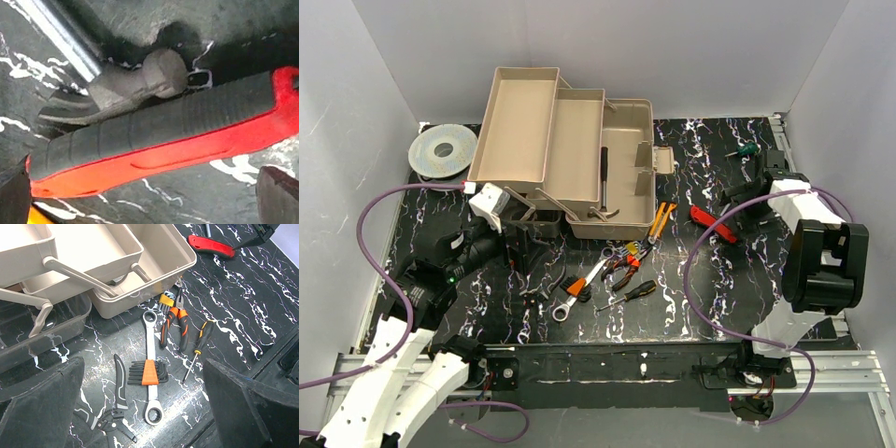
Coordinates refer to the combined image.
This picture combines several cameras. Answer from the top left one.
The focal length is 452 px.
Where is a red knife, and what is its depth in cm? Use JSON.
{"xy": [175, 135], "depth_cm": 16.2}
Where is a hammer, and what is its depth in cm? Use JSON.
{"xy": [122, 87], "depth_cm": 17.0}
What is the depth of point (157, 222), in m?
0.25
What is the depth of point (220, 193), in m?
0.22
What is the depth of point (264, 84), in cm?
14.6
